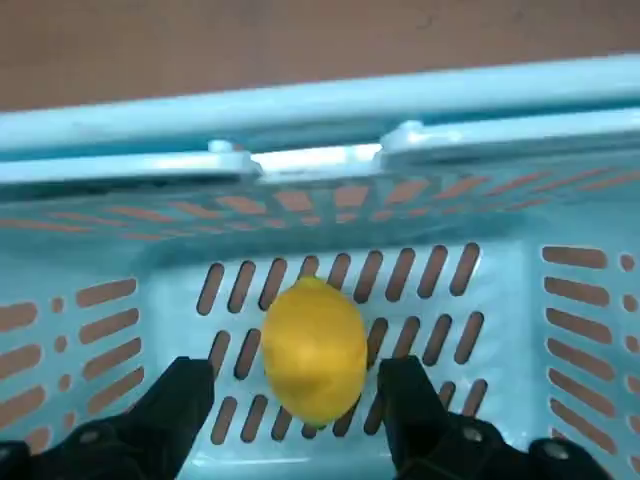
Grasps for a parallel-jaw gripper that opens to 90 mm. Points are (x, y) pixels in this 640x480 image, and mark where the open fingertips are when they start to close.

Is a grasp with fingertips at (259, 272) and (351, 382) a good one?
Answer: No

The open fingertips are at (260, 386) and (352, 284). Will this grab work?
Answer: Yes

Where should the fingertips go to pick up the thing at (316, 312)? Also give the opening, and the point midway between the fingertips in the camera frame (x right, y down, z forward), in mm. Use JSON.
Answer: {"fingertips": [[246, 329], [383, 359]], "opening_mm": 87, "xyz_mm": [-6, 63, 241]}

